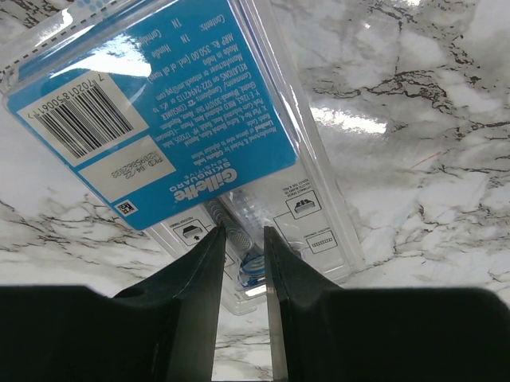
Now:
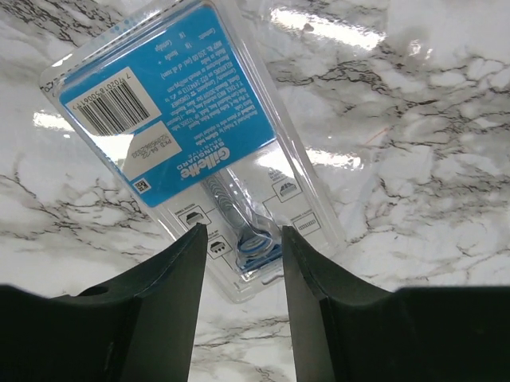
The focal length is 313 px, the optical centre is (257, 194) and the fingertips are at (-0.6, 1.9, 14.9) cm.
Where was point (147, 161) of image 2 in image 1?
[132, 181]
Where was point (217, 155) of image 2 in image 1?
[220, 177]
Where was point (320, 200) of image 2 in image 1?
[342, 220]
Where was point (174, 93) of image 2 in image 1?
[165, 102]
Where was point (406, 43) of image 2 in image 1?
[491, 51]
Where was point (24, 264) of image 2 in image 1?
[8, 274]
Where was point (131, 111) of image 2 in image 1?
[108, 123]
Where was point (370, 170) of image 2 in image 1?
[410, 196]
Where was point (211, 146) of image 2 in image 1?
[213, 167]
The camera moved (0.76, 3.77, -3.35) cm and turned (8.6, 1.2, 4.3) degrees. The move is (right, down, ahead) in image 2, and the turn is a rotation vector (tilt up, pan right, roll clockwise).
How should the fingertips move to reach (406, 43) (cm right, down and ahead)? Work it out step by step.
Match in image 1: (491, 51)
Lens distortion: small
Without the rotation = (491, 51) rotated by (-8.6, -1.2, -4.3) degrees = (459, 91)
Shift in x = 459 − 406 = 53 px
Pixels from centre = 459 − 257 = 202 px
Depth = (focal length × move right − pixels from centre × move ahead) ÷ shift = (313 × 0.76 − 202 × (-3.35)) ÷ 53 = (237.88 − (-676.7)) ÷ 53 = 914.58 ÷ 53 = 17.3 cm
Right of the camera ≈ 8.4 cm
Down from the camera ≈ -8.5 cm
Offset = (right, down, depth) − fingertips = (8.4, -8.5, 17.3) − (-0.6, 1.9, 14.9) = (9.0, -10.4, 2.4) cm
Between the fingers? no
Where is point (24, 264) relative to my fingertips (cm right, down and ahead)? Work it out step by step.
Match in image 1: (8, 274)
Lens distortion: small
Without the rotation = (8, 274) rotated by (-8.6, -1.2, -4.3) degrees = (-9, 349)
Shift in y = 349 − 264 = 85 px
Pixels from centre = 349 − 194 = 155 px
Depth = (focal length × move down − pixels from centre × move ahead) ÷ shift = (313 × 3.77 − 155 × (-3.35)) ÷ 85 = (1180.01 − (-519.25)) ÷ 85 = 1699.26 ÷ 85 = 20.0 cm
Right of the camera ≈ -15.1 cm
Down from the camera ≈ 4.5 cm
Offset = (right, down, depth) − fingertips = (-15.1, 4.5, 20.0) − (-0.6, 1.9, 14.9) = (-14.5, 2.6, 5.1) cm
Between the fingers? no
